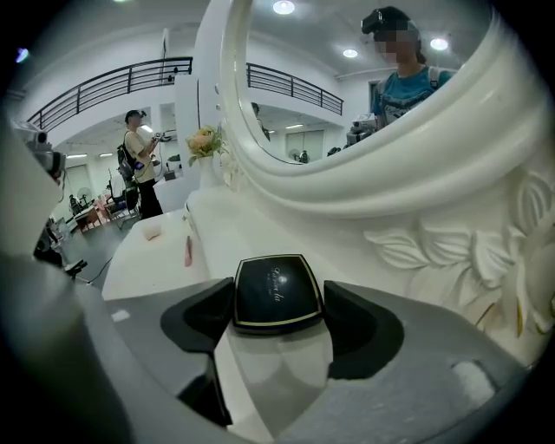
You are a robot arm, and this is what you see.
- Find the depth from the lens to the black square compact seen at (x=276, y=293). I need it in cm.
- 9.7 centimeters
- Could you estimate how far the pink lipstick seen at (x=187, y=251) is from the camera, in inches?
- 11.0 inches
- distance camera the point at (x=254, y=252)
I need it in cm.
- 15.6 centimeters
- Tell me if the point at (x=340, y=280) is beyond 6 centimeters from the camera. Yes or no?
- yes
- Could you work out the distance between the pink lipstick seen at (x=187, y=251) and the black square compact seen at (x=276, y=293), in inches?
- 11.1 inches
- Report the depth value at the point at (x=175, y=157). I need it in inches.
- 80.3 inches
